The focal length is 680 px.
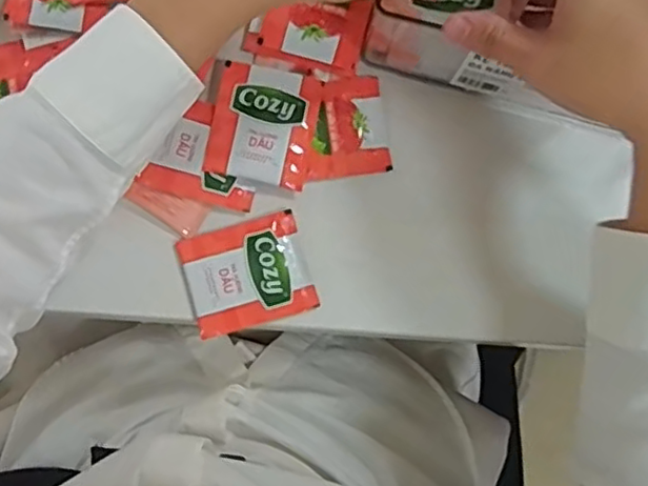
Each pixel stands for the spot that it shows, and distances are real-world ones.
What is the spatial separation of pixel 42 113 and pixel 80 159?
0.03 meters

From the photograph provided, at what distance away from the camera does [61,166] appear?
30.7 cm

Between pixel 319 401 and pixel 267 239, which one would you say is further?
pixel 319 401

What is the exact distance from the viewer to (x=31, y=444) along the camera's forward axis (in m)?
0.48

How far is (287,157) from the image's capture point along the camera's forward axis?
42.9 cm

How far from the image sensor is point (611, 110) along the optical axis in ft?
1.10

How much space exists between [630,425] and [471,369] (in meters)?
0.23

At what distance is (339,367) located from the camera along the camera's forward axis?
19.11 inches

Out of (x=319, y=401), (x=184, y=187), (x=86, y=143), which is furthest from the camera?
(x=319, y=401)

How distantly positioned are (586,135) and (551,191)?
4.3cm

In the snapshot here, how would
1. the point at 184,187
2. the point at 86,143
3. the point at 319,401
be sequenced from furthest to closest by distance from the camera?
the point at 319,401, the point at 184,187, the point at 86,143

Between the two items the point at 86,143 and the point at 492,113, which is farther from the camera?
the point at 492,113

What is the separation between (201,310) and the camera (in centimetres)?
40.7

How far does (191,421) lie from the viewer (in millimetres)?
418

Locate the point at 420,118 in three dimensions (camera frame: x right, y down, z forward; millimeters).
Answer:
(60, -80, 453)

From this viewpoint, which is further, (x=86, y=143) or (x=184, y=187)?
(x=184, y=187)

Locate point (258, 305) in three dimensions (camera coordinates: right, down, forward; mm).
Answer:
(-42, 39, 411)

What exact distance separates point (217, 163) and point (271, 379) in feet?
0.51

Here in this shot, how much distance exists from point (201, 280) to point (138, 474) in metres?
0.12

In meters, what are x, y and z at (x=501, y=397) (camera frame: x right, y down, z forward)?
(0.170, 0.153, 0.681)

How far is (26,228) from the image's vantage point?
30.4 centimetres

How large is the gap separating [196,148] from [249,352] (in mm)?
148

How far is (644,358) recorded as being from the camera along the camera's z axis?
354mm
